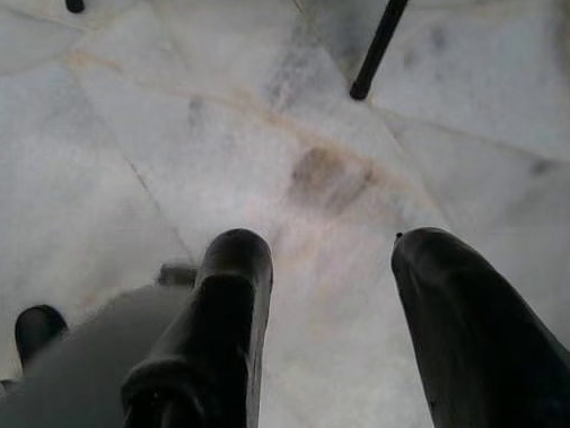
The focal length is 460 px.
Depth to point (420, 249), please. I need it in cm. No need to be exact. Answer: 9
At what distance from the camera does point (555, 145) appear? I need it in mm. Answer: 652
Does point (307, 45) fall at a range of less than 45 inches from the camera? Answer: yes
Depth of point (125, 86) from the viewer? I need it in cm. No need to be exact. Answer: 61
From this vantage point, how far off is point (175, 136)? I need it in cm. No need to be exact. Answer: 61
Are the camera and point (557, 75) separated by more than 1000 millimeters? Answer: no
